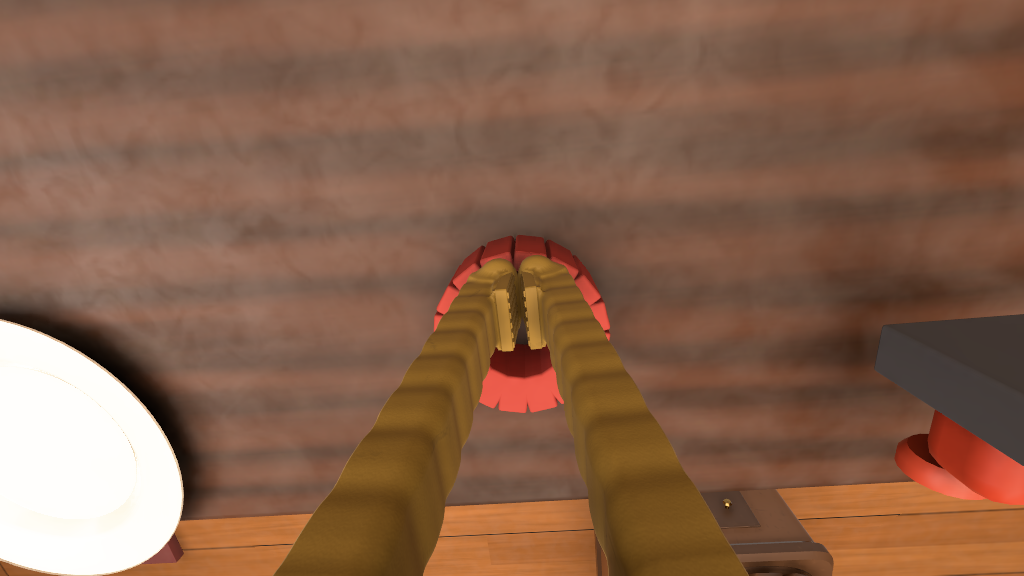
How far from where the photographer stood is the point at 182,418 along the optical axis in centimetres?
35.0

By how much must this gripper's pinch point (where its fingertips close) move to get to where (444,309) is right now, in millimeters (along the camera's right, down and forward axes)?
(-46, 9, 23)

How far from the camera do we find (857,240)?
28.4 cm

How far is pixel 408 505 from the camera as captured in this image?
0.290ft

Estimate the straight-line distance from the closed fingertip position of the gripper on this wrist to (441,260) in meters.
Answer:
0.088

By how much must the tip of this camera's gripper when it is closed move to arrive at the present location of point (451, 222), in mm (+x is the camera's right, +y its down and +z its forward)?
(-46, -49, 56)

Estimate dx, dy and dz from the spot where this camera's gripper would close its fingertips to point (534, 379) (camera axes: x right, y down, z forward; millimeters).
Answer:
(10, 55, 37)

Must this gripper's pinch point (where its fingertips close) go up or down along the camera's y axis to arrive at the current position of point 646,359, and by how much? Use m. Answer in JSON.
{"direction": "down", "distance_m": 0.050}

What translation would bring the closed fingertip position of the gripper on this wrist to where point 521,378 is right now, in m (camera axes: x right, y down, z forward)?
(0.002, 0.054, 0.037)

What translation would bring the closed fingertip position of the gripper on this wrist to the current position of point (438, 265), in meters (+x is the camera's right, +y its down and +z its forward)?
(-0.057, -0.020, 0.066)

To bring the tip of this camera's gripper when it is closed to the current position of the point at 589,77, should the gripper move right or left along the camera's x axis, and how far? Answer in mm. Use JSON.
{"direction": "right", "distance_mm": 43}

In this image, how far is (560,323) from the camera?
159mm

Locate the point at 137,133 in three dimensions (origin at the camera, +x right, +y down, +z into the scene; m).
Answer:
(-0.248, -0.102, 0.278)

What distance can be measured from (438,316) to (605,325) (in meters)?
0.103

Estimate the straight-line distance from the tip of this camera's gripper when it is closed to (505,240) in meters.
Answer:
0.057

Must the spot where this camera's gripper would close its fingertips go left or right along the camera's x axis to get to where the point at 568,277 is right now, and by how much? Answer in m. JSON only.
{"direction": "right", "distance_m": 0.024}

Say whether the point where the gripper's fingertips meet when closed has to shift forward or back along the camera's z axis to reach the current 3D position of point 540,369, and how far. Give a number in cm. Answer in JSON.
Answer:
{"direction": "forward", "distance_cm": 4.1}

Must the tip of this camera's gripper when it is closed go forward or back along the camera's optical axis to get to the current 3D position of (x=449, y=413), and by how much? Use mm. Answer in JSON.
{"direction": "back", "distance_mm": 115}

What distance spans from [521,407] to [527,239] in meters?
0.111
